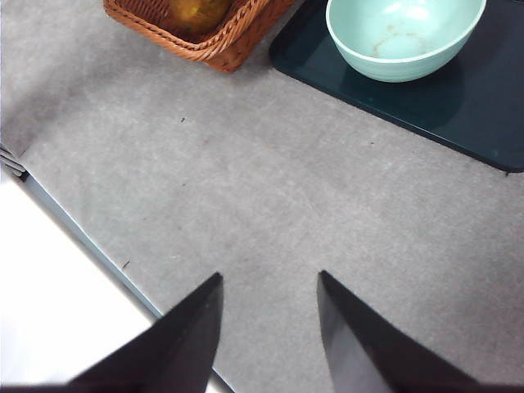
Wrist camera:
For the bowl at [391, 40] to reach the dark tray at [467, 106], which vertical direction in the image does it need to move?
=> down
In the picture, do the jaws of the gripper sit to the left or to the right of the dark tray at [467, 106]?
=> left
Based on the image, should the gripper go left or right to retreat from the bowl at [391, 40]?
=> left
